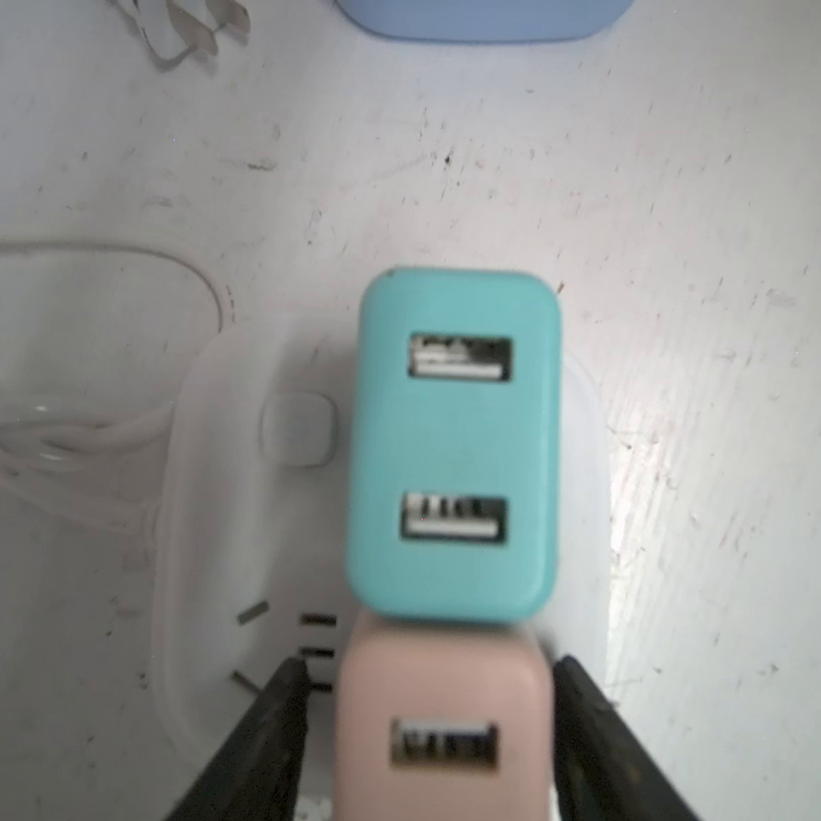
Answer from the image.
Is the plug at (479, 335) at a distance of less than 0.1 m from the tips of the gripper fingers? yes
